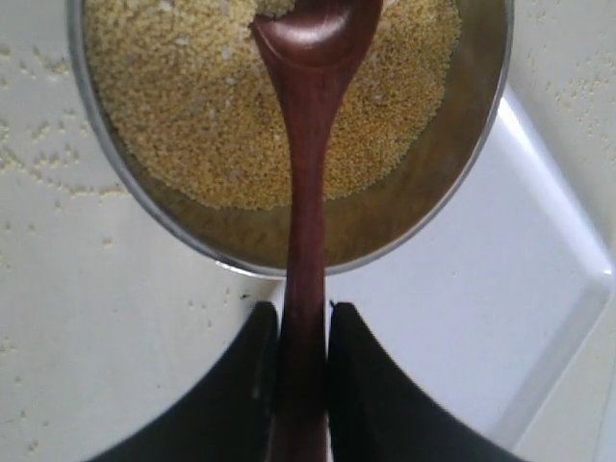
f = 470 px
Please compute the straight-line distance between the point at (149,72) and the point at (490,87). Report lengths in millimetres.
115 millimetres.

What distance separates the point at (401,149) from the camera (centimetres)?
18.5 centimetres.

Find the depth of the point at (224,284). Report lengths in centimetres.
20.9 centimetres.

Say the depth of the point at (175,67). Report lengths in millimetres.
132 millimetres.

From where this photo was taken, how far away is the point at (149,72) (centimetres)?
12.7 centimetres.

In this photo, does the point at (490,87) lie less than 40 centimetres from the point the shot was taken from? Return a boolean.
True

